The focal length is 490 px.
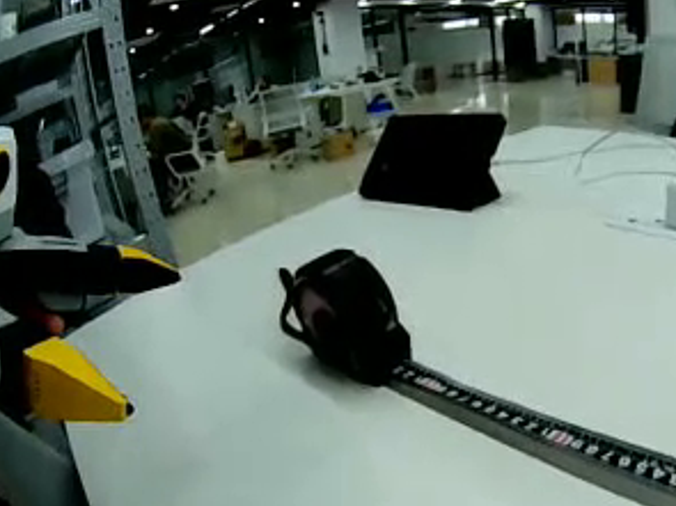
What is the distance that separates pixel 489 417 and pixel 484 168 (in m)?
0.439

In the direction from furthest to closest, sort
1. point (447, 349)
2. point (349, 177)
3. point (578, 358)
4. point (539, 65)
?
point (539, 65) > point (349, 177) > point (447, 349) > point (578, 358)

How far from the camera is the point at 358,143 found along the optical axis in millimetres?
4712

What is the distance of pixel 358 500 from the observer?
24.1 centimetres

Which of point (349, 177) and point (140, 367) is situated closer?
point (140, 367)

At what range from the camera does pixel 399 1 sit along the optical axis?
5.089 meters

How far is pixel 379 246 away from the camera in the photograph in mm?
571

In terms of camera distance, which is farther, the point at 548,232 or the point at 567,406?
the point at 548,232

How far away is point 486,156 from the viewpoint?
629 mm

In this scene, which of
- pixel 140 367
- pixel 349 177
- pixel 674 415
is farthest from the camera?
pixel 349 177

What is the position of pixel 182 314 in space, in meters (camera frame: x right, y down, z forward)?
(-0.181, 0.065, 0.534)

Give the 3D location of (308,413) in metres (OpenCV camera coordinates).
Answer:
(-0.024, 0.109, 0.324)

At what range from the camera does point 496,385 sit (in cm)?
29.7

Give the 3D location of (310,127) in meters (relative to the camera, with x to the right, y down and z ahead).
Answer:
(-0.333, -1.313, 5.013)

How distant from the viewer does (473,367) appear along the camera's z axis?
1.054 feet

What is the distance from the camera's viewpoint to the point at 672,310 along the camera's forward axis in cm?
31.7

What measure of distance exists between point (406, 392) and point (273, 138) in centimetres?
510.0

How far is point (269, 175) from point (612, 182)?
416.0 centimetres

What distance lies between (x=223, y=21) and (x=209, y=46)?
13.99 inches

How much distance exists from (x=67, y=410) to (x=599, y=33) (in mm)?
5745

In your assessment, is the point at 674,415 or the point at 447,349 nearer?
the point at 674,415

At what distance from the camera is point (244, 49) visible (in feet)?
18.721

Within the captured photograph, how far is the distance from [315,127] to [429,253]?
15.290 feet
